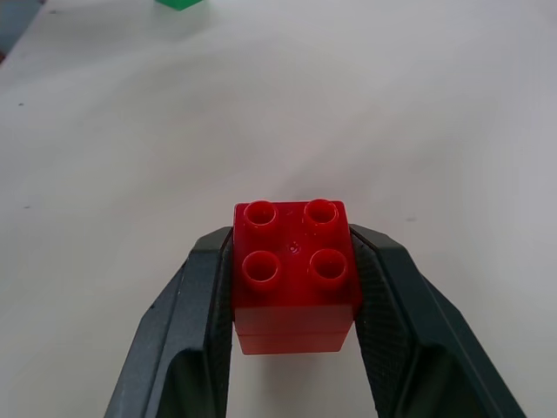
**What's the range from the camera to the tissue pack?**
I can't see the tissue pack here.

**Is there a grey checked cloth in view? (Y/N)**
N

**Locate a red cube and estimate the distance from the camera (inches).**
x=294, y=275, 3.2 inches

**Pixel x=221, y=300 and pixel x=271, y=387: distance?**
About 1.8 inches

